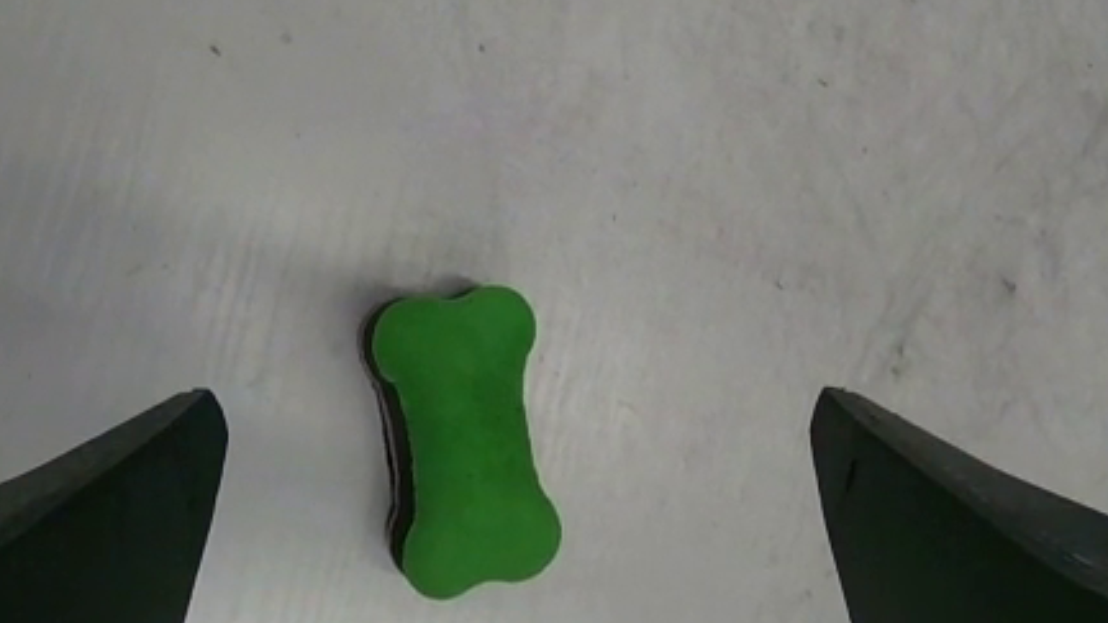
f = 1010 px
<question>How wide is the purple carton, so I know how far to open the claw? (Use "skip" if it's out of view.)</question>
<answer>skip</answer>
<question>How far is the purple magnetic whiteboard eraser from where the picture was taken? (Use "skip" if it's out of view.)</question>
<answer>skip</answer>
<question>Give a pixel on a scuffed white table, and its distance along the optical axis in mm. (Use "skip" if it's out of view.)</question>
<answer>(85,1), 218 mm</answer>
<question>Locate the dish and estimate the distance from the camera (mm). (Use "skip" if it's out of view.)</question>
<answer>skip</answer>
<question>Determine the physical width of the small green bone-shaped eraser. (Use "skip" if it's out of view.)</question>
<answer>34 mm</answer>
